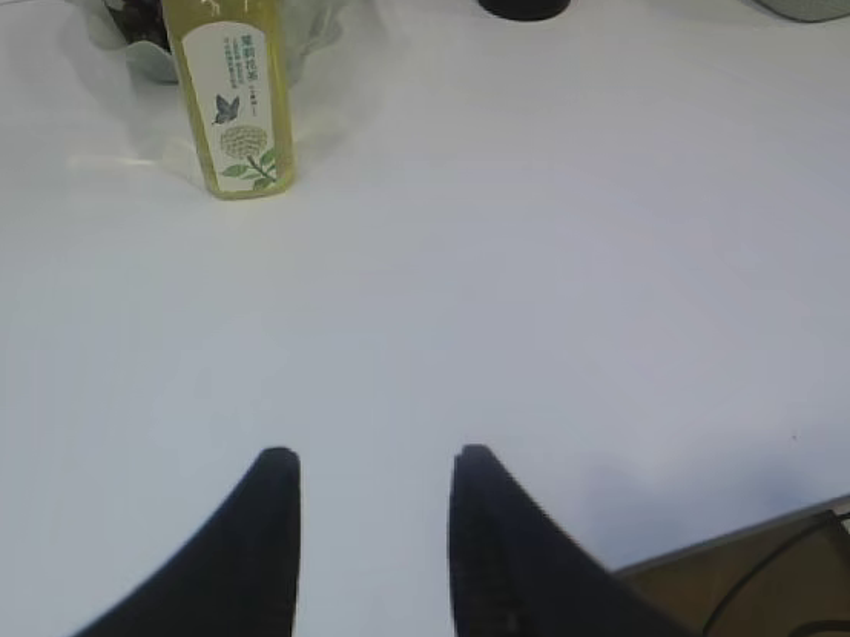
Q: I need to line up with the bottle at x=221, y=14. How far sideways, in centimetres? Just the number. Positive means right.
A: -7.6
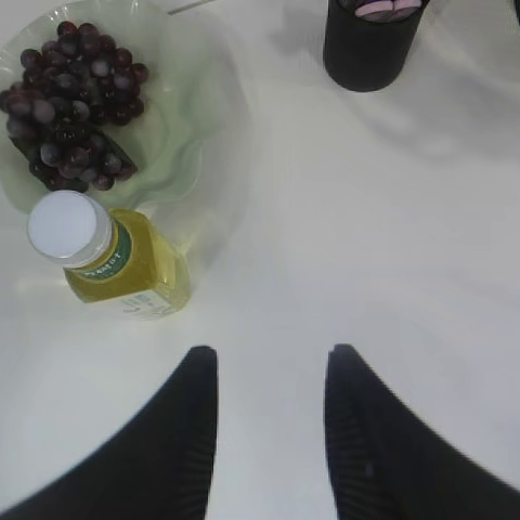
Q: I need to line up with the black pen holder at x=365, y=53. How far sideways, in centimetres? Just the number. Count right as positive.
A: 8.3
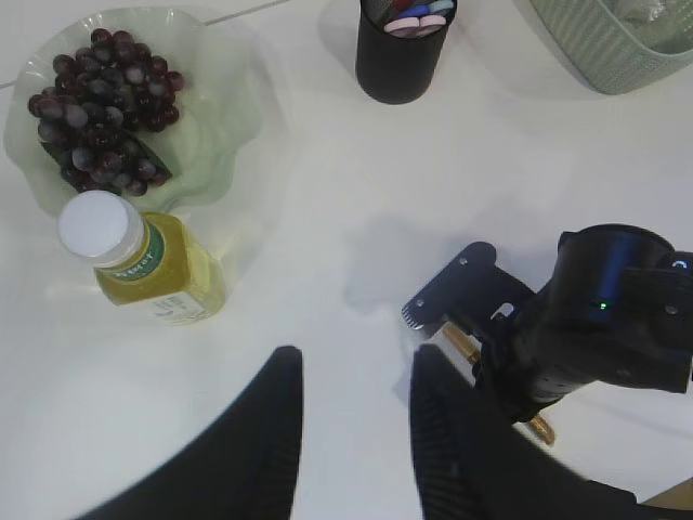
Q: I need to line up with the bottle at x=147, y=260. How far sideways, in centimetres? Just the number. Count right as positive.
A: -12.5
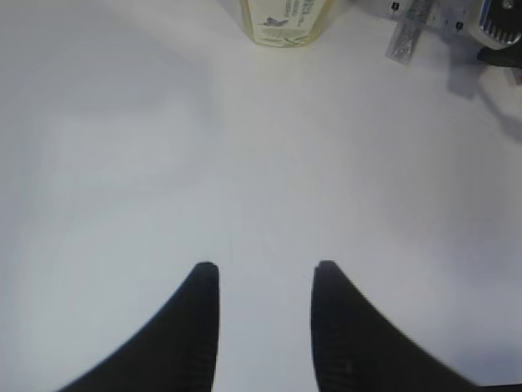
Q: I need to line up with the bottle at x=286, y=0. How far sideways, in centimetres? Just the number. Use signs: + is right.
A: 1.3
